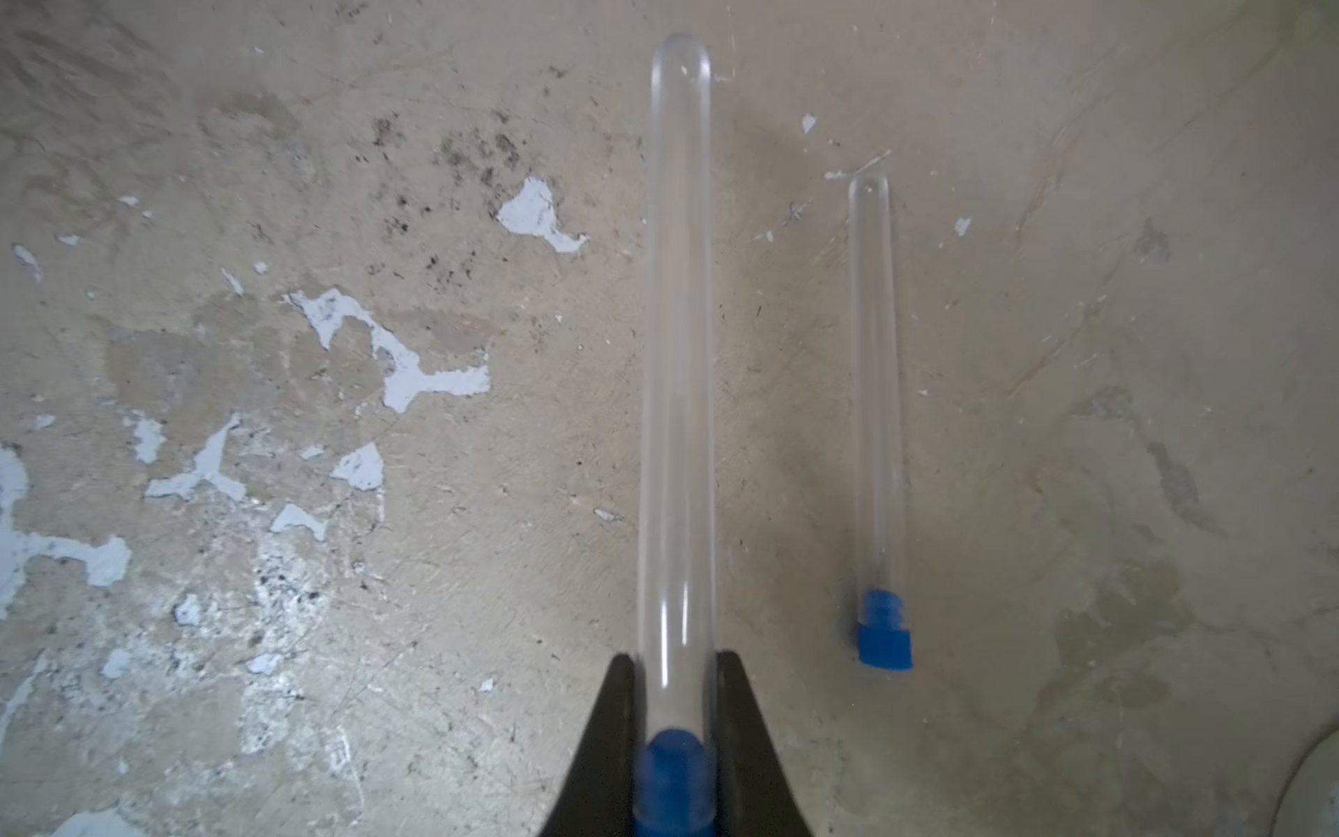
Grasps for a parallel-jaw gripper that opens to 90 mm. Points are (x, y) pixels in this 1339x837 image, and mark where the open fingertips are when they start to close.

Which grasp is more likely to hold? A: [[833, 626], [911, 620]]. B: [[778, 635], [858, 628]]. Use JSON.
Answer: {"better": "A", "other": "finger_hits_object"}

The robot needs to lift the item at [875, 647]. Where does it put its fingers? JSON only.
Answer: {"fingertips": [[824, 619], [922, 628]]}

